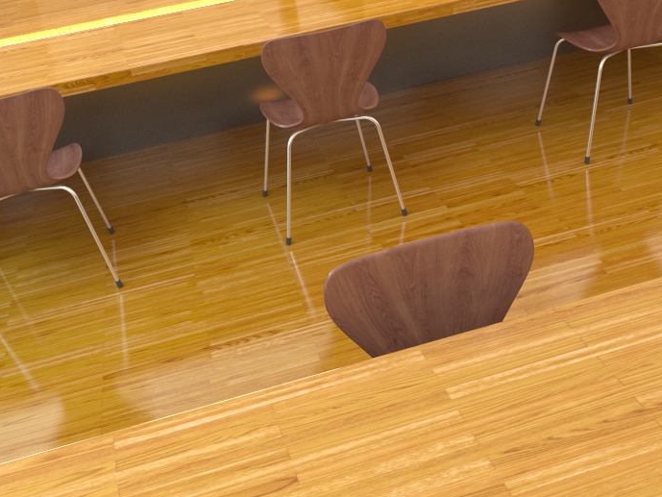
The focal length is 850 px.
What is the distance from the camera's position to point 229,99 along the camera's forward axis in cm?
358

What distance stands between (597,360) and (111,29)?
2.30 metres

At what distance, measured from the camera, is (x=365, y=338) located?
1.51 metres

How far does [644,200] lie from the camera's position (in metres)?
2.81

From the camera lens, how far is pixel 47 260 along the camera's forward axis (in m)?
2.91

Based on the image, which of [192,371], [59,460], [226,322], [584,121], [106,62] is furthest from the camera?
[584,121]

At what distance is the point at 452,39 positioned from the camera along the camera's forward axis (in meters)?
3.74

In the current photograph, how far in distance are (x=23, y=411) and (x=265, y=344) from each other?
67 cm

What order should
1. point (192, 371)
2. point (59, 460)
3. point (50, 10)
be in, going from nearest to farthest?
point (59, 460), point (192, 371), point (50, 10)

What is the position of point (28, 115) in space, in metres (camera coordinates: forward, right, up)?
(2.36, -0.85, 0.37)

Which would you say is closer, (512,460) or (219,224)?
(512,460)

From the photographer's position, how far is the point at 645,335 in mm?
1351

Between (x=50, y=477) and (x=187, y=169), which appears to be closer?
(x=50, y=477)

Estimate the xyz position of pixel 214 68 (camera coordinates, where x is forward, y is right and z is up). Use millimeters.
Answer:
(3496, -482, 745)

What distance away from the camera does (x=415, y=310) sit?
153 cm

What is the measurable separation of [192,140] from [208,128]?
0.30 ft

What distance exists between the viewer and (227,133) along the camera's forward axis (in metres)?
3.62

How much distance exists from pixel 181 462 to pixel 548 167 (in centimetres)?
217

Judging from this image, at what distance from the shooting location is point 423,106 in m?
3.63

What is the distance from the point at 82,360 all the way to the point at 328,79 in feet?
3.60

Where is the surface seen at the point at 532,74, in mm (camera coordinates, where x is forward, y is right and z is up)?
(3786, 898, 775)

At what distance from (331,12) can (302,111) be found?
48cm

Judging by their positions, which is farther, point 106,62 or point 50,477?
point 106,62
